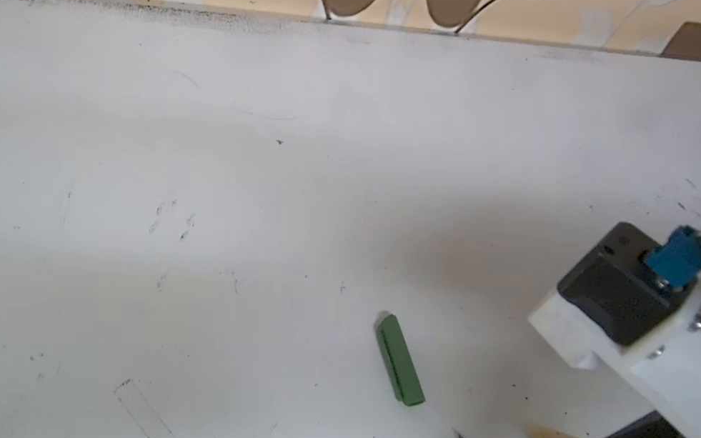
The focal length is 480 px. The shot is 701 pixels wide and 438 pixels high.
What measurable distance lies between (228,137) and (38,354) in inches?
8.84

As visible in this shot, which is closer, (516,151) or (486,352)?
(486,352)

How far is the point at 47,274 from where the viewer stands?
11.98 inches

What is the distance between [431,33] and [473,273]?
29.3cm

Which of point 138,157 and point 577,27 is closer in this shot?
point 138,157

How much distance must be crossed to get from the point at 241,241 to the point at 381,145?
0.17 m

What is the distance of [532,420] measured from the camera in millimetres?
355

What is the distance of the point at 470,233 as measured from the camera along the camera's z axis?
433 mm

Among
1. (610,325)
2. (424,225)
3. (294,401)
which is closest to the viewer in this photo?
(610,325)

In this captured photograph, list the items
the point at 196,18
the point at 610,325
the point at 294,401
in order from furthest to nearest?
the point at 196,18 → the point at 294,401 → the point at 610,325

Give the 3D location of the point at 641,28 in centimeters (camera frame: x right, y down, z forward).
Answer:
(34.6, -21.9, 67.0)

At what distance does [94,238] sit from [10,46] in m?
0.23

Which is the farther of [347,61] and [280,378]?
[347,61]

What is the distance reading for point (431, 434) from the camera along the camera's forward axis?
1.077ft

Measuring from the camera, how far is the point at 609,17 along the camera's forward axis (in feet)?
2.13

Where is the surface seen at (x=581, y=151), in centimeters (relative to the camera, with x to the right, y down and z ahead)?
(22.2, -6.3, 53.0)

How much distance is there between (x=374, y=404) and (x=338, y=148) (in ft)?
0.70

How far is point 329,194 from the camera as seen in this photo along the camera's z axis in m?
0.41

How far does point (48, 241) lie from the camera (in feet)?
1.04

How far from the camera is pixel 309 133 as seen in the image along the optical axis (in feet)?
1.46

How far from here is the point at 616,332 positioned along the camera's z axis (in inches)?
7.64

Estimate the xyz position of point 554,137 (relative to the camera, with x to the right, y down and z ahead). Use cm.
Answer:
(19.8, -7.7, 53.3)

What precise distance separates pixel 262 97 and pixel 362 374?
10.19 inches
